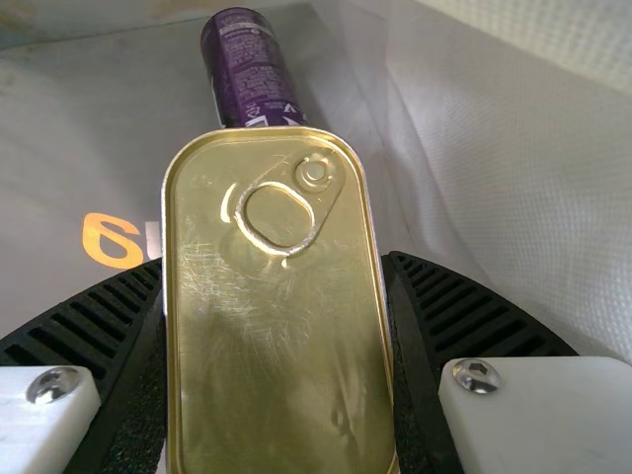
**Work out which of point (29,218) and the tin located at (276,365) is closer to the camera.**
tin located at (276,365)

